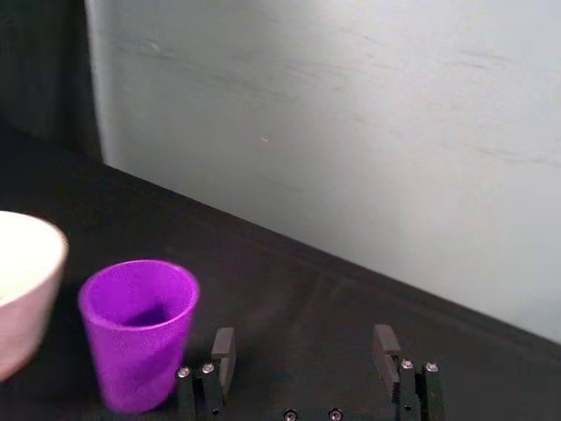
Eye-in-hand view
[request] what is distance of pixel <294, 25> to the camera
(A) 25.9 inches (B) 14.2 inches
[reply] A
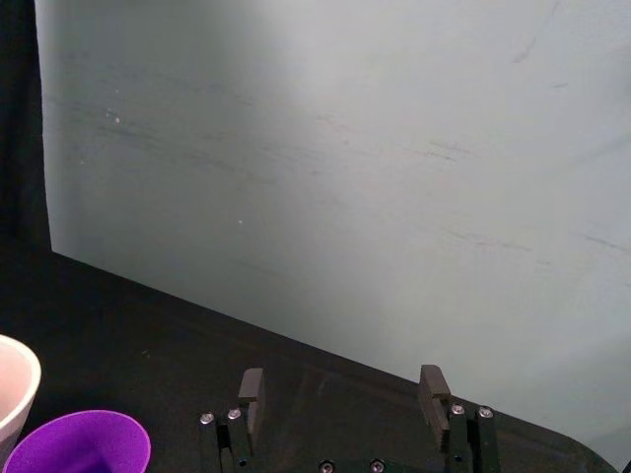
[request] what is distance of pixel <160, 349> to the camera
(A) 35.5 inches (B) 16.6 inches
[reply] B
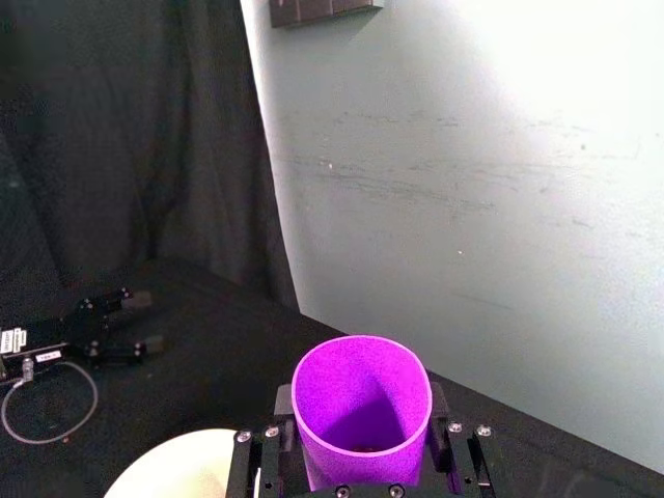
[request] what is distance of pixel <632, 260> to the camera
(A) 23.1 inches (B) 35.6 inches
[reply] A
